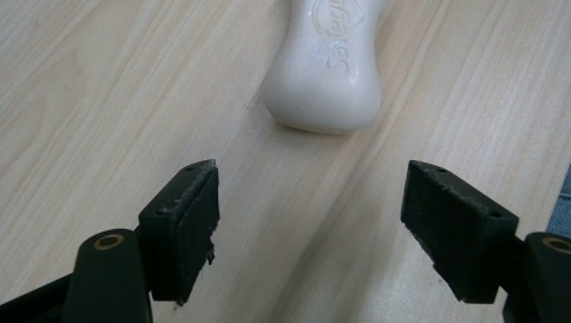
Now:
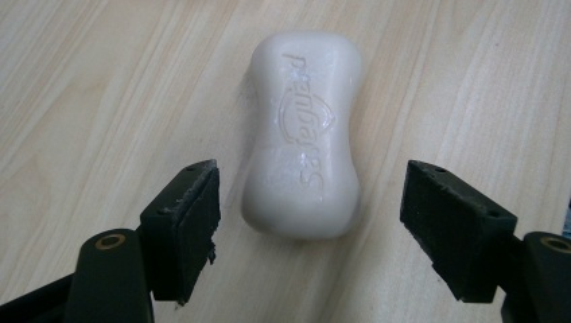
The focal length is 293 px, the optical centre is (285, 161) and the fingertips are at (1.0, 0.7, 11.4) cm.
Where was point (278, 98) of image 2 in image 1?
out of view
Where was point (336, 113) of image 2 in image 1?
[365, 14]
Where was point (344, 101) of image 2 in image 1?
[374, 5]
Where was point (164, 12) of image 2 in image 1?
out of view
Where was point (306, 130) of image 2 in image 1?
[336, 23]
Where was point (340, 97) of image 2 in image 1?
[371, 2]
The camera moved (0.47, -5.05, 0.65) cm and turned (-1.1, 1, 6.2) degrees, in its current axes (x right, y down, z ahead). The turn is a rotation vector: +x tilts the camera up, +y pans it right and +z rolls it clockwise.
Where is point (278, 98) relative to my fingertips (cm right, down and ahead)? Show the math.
Same point in image 1: out of view, so can't triangulate
Depth by eye ~ 12.0 cm
Right of the camera = (x - centre x) * depth / focal length = (278 - 285) * 12.0 / 293 = -0.3 cm
Down from the camera = (y - centre y) * depth / focal length = (98 - 161) * 12.0 / 293 = -2.6 cm
From the fingertips = (right, down, depth) - fingertips = (-0.3, -2.6, 12.0) - (1.0, 0.7, 11.4) = (-1.3, -3.3, 0.6) cm
Is that point where the fingertips would close? no
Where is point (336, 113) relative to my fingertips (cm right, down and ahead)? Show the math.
Same point in image 1: (365, 14)
Lens distortion: small
With the camera's turn undone = (365, 14) rotated by (1.1, -1, -6.2) degrees = (344, 0)
Parallax in y = 0 - 113 = -113 px
Pixels from centre = 0 - 161 = -161 px
Depth = (focal length * move down - pixels from centre * move ahead) / parallax = (293 * (-5.05) - (-161) * 0.65) / (-113) = (-1479.65 - (-104.65)) / (-113) = -1375 / (-113) = 12.2 cm
Right of the camera = (x - centre x) * depth / focal length = (336 - 285) * 12.2 / 293 = 2.1 cm
Down from the camera = (y - centre y) * depth / focal length = (113 - 161) * 12.2 / 293 = -2.0 cm
From the fingertips = (right, down, depth) - fingertips = (2.1, -2.0, 12.2) - (1.0, 0.7, 11.4) = (1.1, -2.7, 0.8) cm
Is that point where the fingertips would close? no
